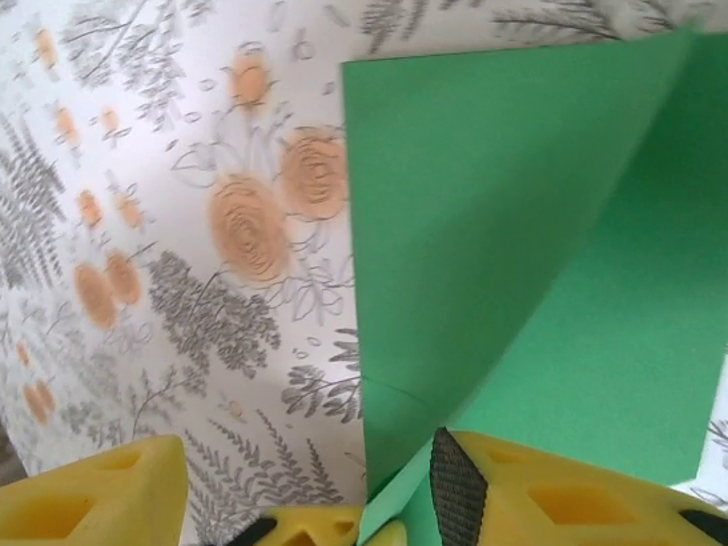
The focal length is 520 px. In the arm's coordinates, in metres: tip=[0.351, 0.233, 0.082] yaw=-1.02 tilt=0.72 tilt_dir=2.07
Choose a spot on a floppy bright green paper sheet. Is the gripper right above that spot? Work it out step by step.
Floppy bright green paper sheet: at (539, 191)
Spot straight below the gripper: (478, 310)
Gap right in the image ≈ 0.011 m
Gap up in the image ≈ 0.035 m
Image right, in the arm's axes = (cos(yaw), sin(yaw)) = (cos(-1.02), sin(-1.02)) = (0.523, -0.852)
Image up, in the arm's axes = (-sin(yaw), cos(yaw)) = (0.852, 0.523)
Move = gap right · image right + gap up · image up = 0.011 · (0.523, -0.852) + 0.035 · (0.852, 0.523) = (0.036, 0.009) m
Target = tip + move = (0.351, 0.233) + (0.036, 0.009) = (0.387, 0.242) m
Distance to move = √(0.036² + 0.009²) = 0.037 m
Lined up (within 0.02 m)? 0.037 ≥ 0.02, so no
